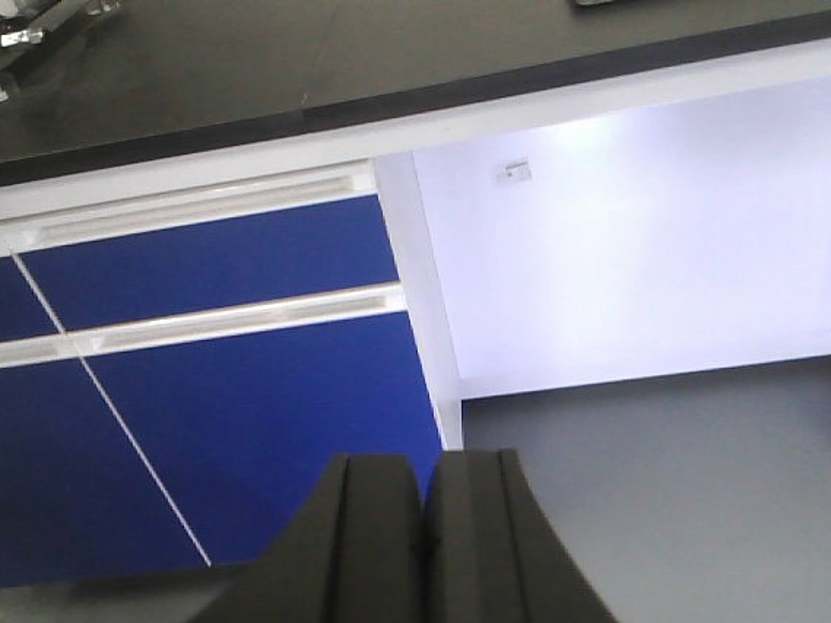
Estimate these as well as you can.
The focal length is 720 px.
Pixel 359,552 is 16.4cm above the work surface.
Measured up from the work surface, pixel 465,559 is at 16.5cm.
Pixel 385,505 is 16.0cm above the work surface.
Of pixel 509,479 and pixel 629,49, pixel 509,479 is higher.
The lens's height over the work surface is 24.2cm.
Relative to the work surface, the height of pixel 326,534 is 16.7cm.
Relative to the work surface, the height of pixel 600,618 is 16.8cm.
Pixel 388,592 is 16.6cm above the work surface.
